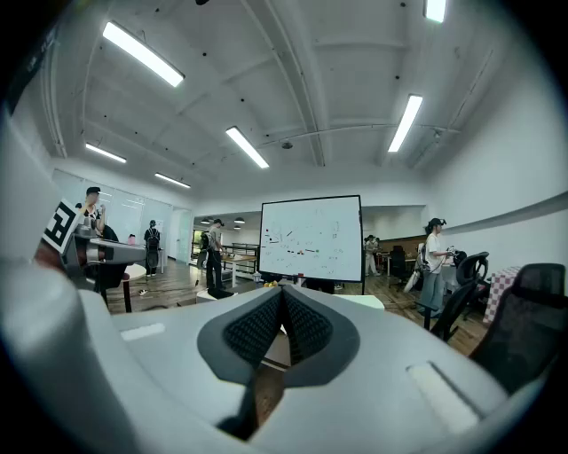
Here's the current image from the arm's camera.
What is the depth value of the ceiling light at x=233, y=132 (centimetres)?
about 176.1cm
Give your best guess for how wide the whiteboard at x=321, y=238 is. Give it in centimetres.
about 117.4cm
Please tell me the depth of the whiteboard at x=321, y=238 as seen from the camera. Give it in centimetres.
about 140.4cm
